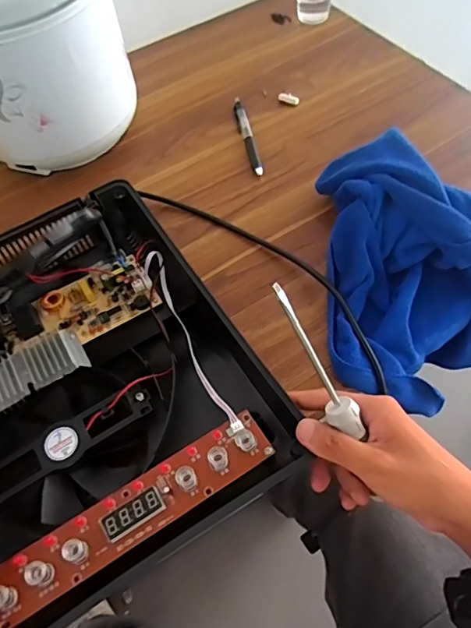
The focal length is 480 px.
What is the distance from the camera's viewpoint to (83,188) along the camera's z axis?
1.884ft

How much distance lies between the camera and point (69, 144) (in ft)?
1.795

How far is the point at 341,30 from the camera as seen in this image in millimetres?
726

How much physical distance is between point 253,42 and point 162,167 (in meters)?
0.294

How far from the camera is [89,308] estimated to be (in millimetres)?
455

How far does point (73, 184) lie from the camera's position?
22.86 inches

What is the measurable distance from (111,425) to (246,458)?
0.360 ft

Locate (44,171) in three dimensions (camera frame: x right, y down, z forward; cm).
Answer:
(-23.4, -17.6, 58.9)

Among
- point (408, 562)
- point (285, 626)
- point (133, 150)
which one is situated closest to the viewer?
point (408, 562)

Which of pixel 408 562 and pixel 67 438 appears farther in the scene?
pixel 408 562

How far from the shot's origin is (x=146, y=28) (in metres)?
0.709

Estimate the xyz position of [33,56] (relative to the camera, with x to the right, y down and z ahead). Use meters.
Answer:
(-0.195, -0.249, 0.464)

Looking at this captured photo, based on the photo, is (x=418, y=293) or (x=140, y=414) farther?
(x=418, y=293)

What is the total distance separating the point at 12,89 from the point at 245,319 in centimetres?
32.8

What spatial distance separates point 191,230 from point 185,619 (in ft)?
2.634

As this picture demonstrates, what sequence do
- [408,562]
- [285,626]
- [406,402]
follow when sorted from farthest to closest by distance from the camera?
[285,626]
[408,562]
[406,402]

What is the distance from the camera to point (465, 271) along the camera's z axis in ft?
1.512

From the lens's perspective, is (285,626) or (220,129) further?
(285,626)

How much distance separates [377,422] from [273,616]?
0.771 metres

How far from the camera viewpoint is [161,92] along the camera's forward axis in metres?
0.664

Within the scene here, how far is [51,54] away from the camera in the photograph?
47.1 cm

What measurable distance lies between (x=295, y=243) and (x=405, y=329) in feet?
0.503

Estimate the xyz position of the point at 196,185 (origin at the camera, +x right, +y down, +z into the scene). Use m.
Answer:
(-0.045, -0.152, 0.564)
